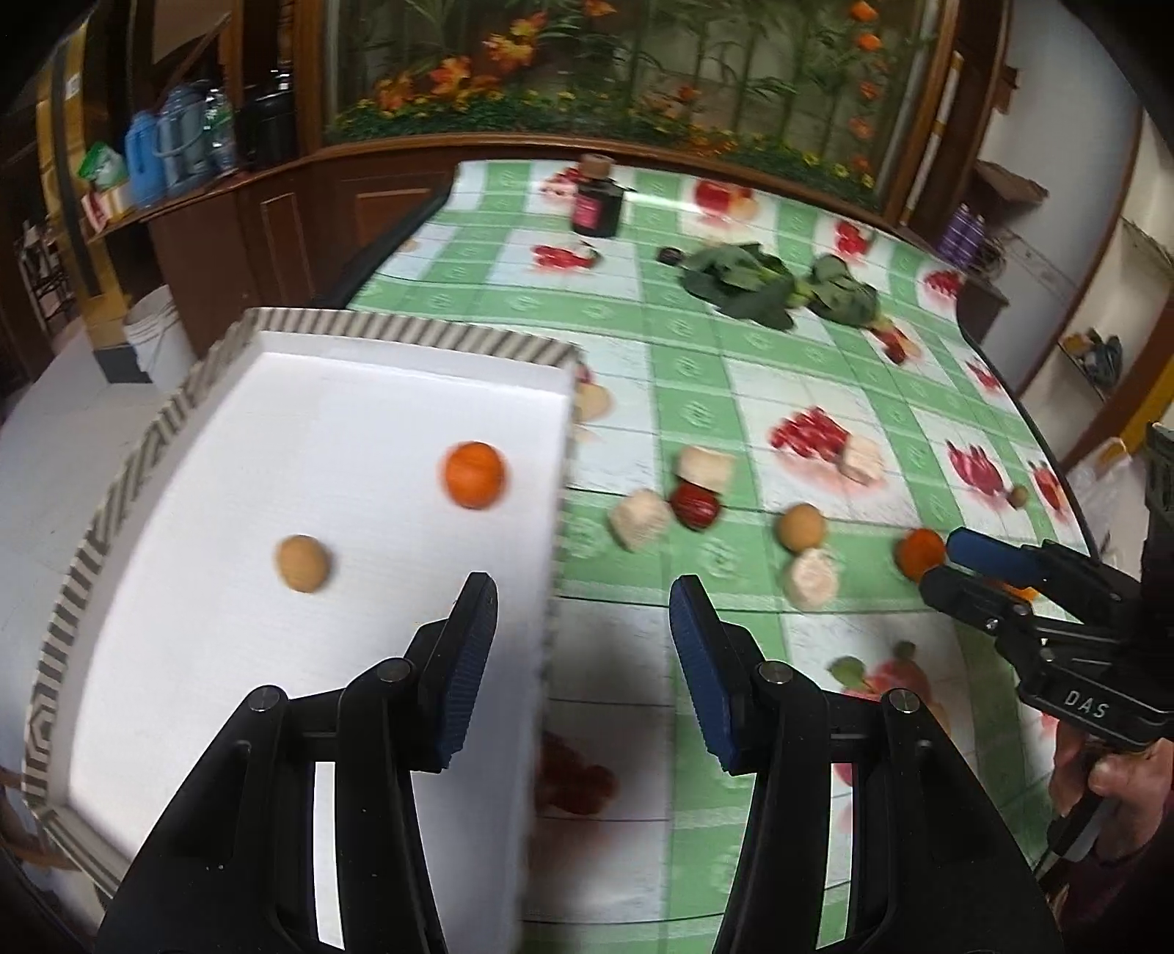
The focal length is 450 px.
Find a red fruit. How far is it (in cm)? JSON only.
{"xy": [695, 505], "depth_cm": 21.8}
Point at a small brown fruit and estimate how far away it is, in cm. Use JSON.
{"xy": [301, 562], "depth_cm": 15.8}
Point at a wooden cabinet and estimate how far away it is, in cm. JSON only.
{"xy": [243, 221], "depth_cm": 86.2}
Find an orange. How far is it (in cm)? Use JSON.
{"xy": [921, 552], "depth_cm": 20.8}
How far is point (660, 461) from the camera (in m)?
0.253
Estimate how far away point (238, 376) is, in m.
0.230
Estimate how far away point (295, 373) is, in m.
0.246
